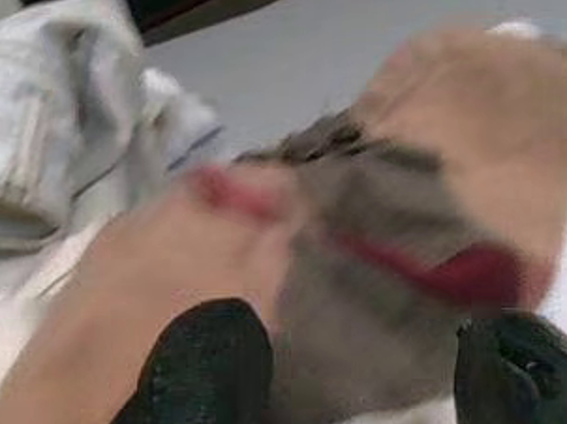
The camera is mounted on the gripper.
Please compare point (72, 147) and point (81, 289) and say which is nearer to the camera. Return JSON.

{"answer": "point (81, 289)"}

Looking at this photo, what's the depth of point (333, 295)? (in cm) Return JSON.

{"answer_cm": 13.5}

From this vantage point, how far off is point (32, 167)? (in cm) Return JSON.

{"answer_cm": 31.4}

Can you tell how far point (306, 171) is from the camera? (in cm) Return JSON.

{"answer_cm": 19.8}

